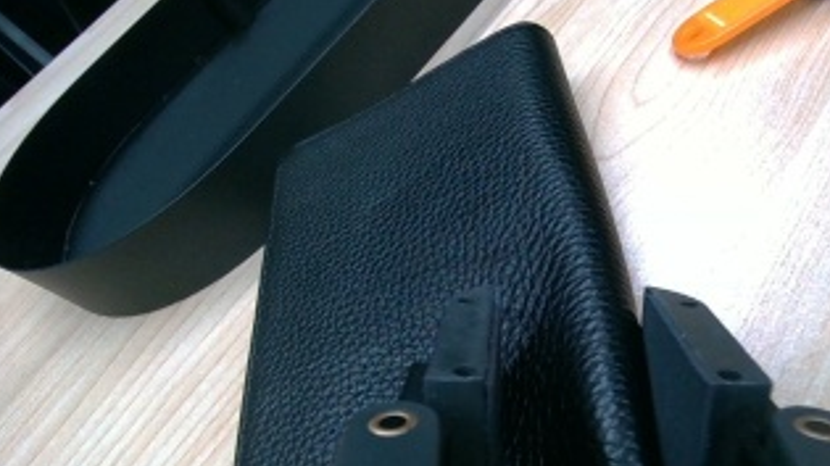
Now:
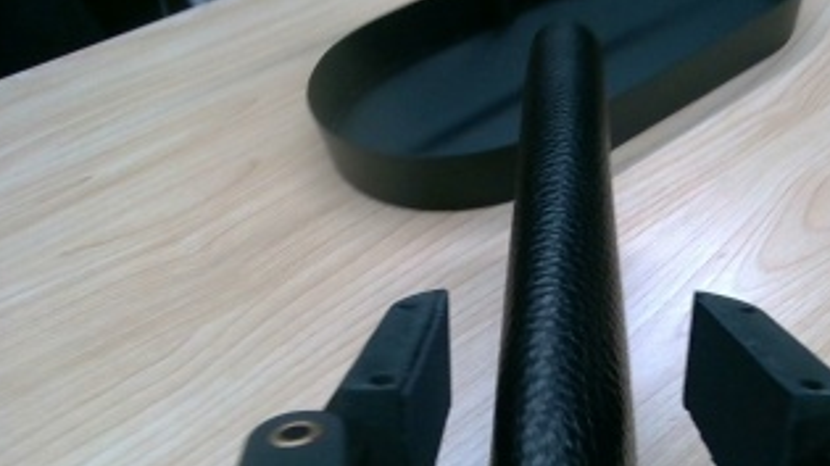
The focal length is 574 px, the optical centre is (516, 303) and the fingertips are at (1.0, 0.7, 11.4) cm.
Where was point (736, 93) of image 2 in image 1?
[501, 0]
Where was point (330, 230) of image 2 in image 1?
[56, 375]
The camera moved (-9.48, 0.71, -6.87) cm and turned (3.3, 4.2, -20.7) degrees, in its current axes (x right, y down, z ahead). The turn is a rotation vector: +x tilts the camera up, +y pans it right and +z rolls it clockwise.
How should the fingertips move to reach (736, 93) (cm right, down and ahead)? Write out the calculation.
Same point in image 1: (501, 0)
Lens distortion: small
Corrected for the turn = (501, 0) rotated by (-3.3, -4.2, 20.7) degrees = (560, 47)
Parallax in x = 560 - 736 = -176 px
Pixels from centre = 560 - 516 = 44 px
Depth = (focal length · move right - pixels from centre · move ahead) / parallax = (574 · (-9.48) - 44 · (-6.87)) / (-176) = (-5441.52 - (-302.28)) / (-176) = -5139.24 / (-176) = 29.2 cm
Right of the camera ≈ 11.3 cm
Down from the camera ≈ -10.8 cm
Offset = (right, down, depth) - fingertips = (11.3, -10.8, 29.2) - (1.0, 0.7, 11.4) = (10.3, -11.5, 17.8) cm
If I closed now, would that point be between the fingertips? no
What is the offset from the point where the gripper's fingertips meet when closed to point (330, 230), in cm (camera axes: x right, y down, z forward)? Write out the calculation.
Same point in image 1: (56, 375)
Lens distortion: small
Corrected for the turn = (56, 375) rotated by (-3.3, -4.2, 20.7) degrees = (-19, 227)
Parallax in x = -19 - 330 = -349 px
Pixels from centre = -19 - 516 = -535 px
Depth = (focal length · move right - pixels from centre · move ahead) / parallax = (574 · (-9.48) - (-535) · (-6.87)) / (-349) = (-5441.52 - 3675.45) / (-349) = -9116.97 / (-349) = 26.1 cm
Right of the camera = (x - centre x) · depth / focal length = (330 - 516) · 26.1 / 574 = -8.5 cm
Down from the camera = (y - centre y) · depth / focal length = (230 - 303) · 26.1 / 574 = -3.3 cm
Offset = (right, down, depth) - fingertips = (-8.5, -3.3, 26.1) - (1.0, 0.7, 11.4) = (-9.5, -4.0, 14.7) cm
If I closed now, would that point be between the fingertips? no
